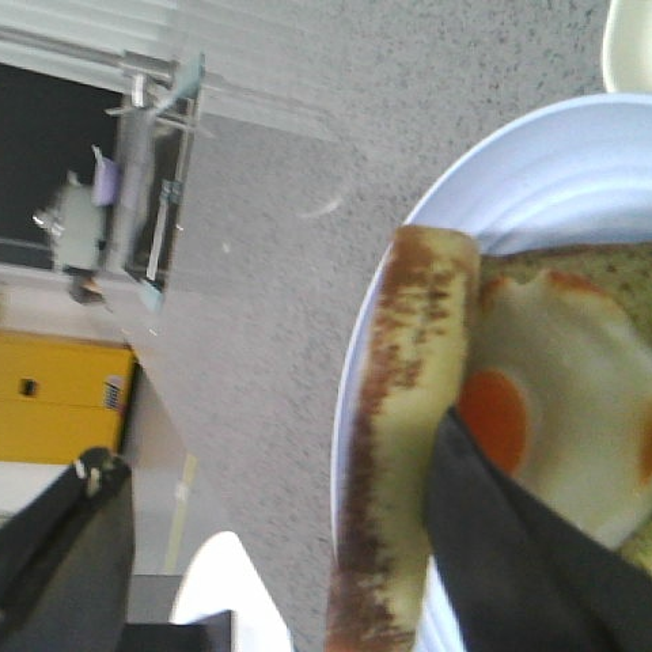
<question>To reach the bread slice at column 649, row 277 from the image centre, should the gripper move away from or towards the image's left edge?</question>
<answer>away from</answer>
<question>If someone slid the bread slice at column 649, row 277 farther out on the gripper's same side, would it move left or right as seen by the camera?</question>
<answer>right</answer>
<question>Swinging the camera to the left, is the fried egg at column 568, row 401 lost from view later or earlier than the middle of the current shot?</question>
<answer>earlier</answer>
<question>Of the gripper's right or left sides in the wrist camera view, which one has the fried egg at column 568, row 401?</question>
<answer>right</answer>
